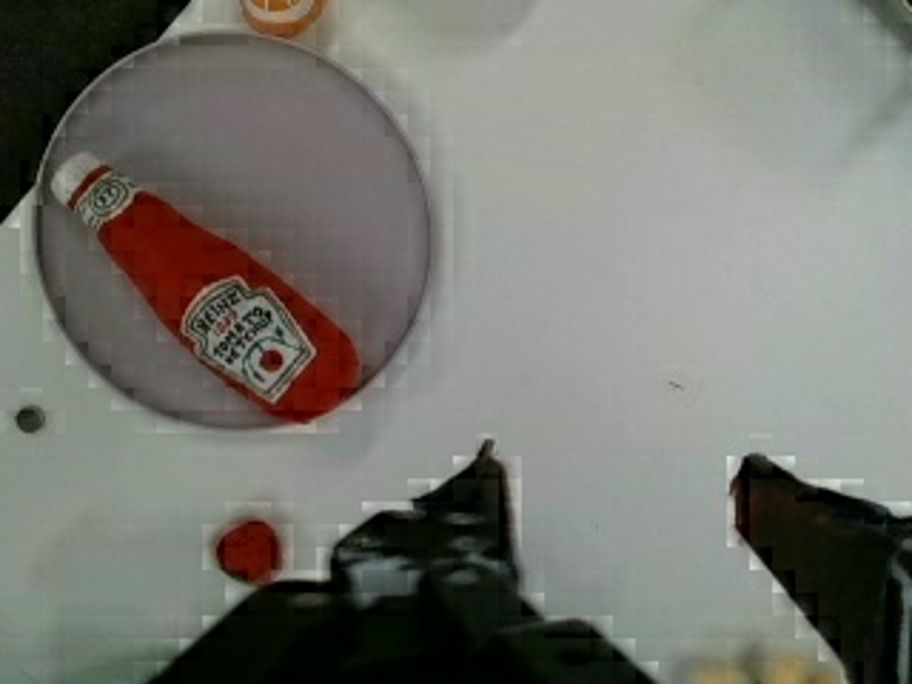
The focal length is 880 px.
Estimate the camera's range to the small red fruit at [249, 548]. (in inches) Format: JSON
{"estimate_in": 22.3}
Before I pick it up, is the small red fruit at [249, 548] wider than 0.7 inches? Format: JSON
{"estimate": true}
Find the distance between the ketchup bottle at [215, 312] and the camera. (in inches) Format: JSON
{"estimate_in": 20.0}
